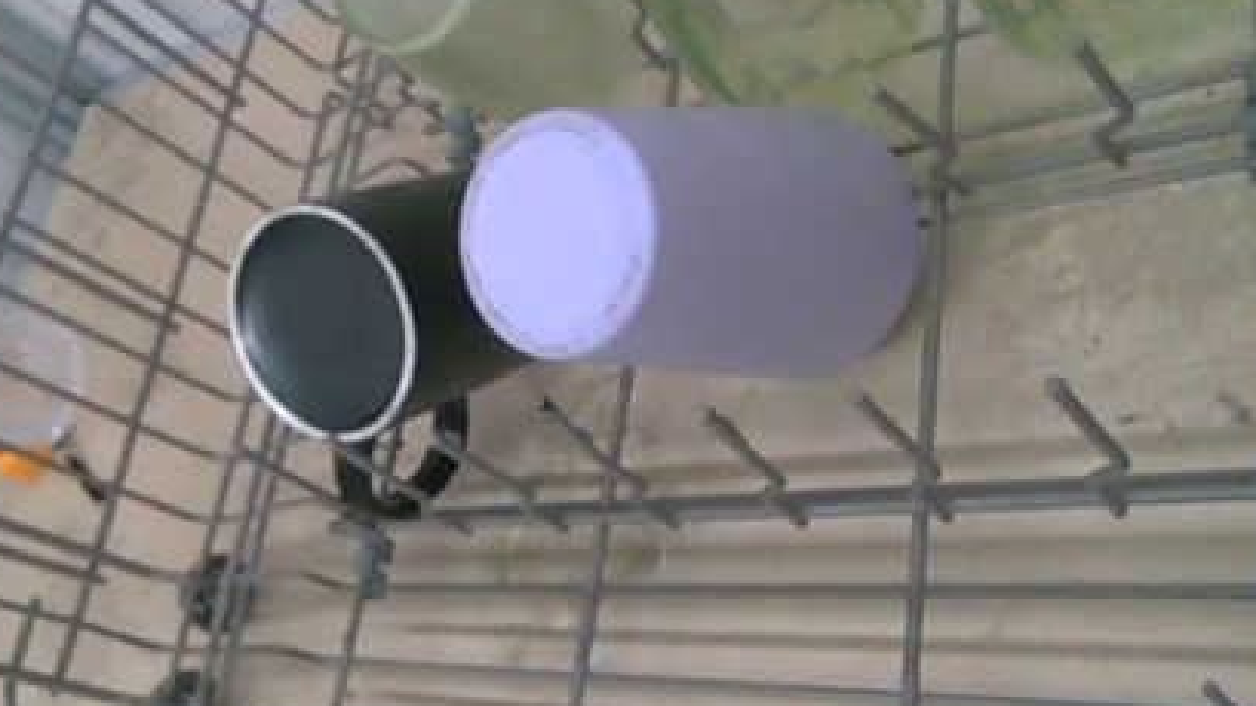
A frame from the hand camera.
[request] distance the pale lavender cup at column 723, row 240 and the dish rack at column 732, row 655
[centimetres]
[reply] Roughly 15.5 centimeters in a straight line.
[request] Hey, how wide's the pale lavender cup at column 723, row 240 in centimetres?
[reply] Roughly 6.7 centimeters.
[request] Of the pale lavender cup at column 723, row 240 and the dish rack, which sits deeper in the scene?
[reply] Looks like the dish rack.
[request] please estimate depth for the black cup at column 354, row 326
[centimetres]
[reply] The camera is 39.2 centimeters from the black cup at column 354, row 326.
